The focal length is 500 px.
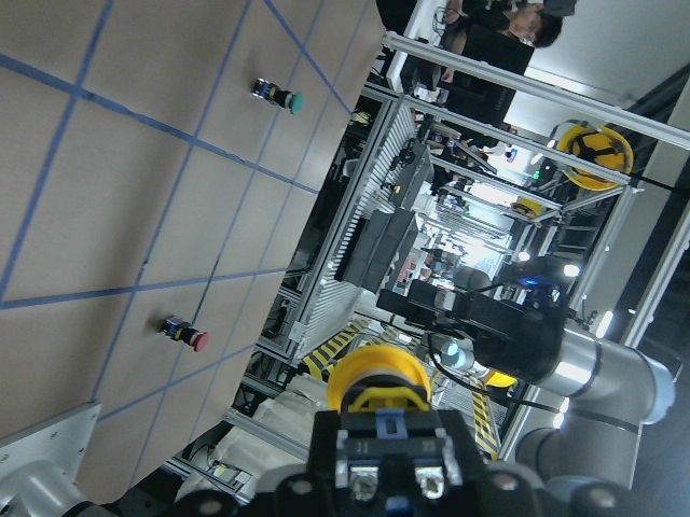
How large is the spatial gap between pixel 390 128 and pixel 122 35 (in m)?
1.558

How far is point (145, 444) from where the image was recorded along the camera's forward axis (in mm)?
1021

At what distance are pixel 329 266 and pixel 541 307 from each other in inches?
60.58

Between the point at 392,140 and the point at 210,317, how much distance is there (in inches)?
52.72

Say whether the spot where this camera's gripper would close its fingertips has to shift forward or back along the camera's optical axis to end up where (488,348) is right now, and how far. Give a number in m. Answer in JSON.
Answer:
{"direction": "forward", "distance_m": 0.346}

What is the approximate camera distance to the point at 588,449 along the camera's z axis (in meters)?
0.527

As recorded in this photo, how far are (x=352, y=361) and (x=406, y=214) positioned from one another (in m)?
1.972

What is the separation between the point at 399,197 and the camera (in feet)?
8.186

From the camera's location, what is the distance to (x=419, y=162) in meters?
2.524

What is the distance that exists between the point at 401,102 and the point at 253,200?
113.9cm

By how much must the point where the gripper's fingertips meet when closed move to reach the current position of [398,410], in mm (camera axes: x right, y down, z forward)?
(2, -14, -16)

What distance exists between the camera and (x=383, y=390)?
0.152 m

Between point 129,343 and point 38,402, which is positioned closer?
point 38,402

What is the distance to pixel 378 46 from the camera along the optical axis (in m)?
1.394

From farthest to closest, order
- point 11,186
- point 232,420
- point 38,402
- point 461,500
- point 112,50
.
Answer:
1. point 232,420
2. point 38,402
3. point 112,50
4. point 11,186
5. point 461,500

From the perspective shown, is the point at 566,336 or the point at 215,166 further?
the point at 215,166

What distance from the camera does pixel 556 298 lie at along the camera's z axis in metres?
0.552

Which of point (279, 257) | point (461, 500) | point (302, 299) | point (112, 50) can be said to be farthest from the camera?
point (302, 299)

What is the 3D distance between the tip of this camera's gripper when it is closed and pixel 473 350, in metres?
0.375

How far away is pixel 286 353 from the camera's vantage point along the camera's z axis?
6.791 feet

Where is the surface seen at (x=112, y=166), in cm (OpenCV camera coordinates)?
(-28.3, -11.3, 60.1)

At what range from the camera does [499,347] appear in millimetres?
507

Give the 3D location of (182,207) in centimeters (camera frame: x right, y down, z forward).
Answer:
(-26.1, -8.4, 78.9)

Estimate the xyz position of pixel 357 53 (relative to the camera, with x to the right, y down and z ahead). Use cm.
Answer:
(2.3, -51.9, 125.0)

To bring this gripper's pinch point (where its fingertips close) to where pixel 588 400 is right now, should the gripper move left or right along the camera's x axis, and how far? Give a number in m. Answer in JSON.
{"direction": "right", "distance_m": 0.251}

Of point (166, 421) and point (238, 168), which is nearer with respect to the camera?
point (238, 168)

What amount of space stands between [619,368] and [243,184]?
0.695 metres
